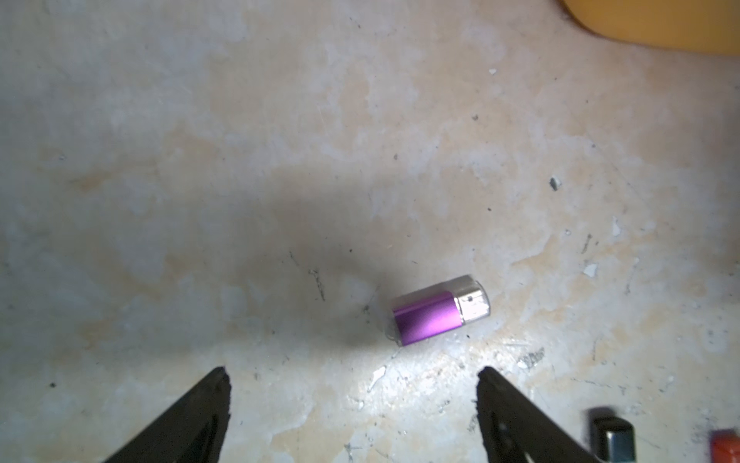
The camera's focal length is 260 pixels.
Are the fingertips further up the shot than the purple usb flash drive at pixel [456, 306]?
No

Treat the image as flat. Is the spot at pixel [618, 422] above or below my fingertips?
Below

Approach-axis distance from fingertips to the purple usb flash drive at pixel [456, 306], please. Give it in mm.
Around 36 millimeters

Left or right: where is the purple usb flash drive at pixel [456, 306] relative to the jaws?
Right

